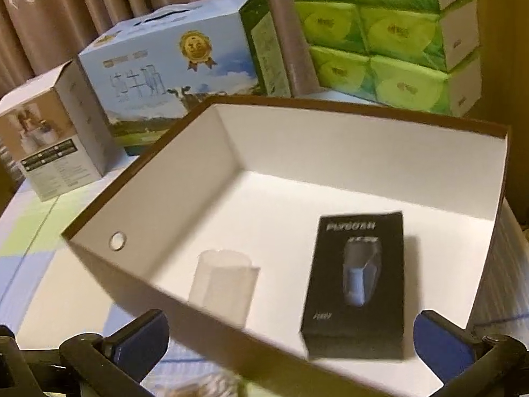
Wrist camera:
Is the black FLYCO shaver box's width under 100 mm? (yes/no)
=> yes
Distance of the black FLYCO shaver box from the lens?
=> roughly 303 mm
